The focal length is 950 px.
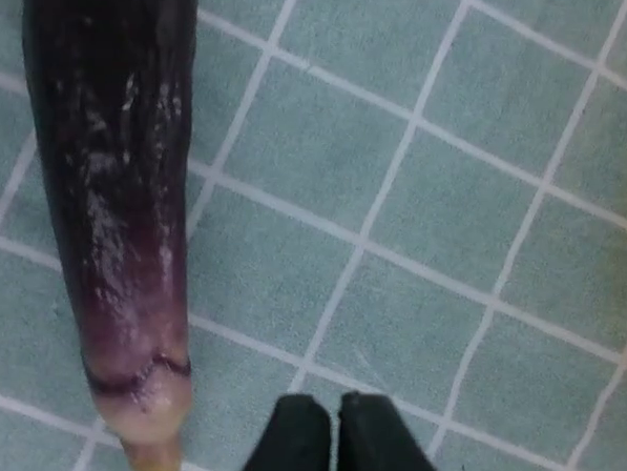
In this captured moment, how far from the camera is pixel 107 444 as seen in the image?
0.265 m

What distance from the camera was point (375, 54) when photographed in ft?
0.912

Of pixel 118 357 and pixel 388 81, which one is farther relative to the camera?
pixel 388 81

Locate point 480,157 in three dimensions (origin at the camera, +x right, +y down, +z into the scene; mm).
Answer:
(51, -24, 288)

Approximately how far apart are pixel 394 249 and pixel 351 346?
31 mm

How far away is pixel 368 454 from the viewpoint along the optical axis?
0.098m

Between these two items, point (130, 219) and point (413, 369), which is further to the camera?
point (413, 369)

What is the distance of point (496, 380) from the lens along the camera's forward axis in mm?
294

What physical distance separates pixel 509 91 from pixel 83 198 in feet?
0.443

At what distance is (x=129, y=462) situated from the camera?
25.9cm

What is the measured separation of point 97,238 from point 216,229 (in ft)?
0.154

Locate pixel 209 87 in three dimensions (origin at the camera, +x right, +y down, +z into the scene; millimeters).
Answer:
(-29, -42, 267)

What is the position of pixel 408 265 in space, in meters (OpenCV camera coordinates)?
(0.028, 0.009, 0.284)

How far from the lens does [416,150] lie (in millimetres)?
282

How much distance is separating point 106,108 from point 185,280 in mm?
49

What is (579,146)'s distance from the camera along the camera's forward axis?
295 mm

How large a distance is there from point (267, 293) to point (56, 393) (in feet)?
0.211

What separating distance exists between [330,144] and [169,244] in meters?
0.064

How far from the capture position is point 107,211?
0.228 meters

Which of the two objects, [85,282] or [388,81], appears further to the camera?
[388,81]

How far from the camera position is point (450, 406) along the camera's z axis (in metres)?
0.290
